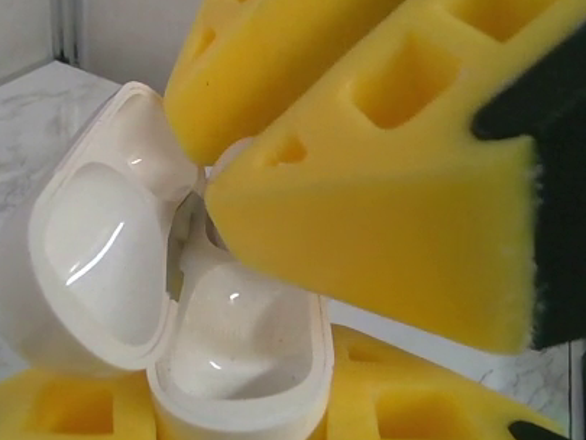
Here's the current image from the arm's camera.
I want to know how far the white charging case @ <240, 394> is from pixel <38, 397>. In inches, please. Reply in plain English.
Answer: A straight line from the white charging case @ <240, 394> to pixel <38, 397> would be 1.0 inches long.
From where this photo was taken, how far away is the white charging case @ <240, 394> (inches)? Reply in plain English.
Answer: Seen from the camera, the white charging case @ <240, 394> lies at a depth of 2.6 inches.
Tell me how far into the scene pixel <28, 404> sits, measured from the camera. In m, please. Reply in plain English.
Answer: The camera sees pixel <28, 404> at a depth of 0.065 metres.
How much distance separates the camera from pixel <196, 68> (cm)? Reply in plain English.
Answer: Pixel <196, 68> appears at a camera distance of 8.6 centimetres.
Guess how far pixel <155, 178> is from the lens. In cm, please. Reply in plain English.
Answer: Along the camera's viewing axis, pixel <155, 178> is 8.8 centimetres out.
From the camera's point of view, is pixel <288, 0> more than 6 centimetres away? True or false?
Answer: true
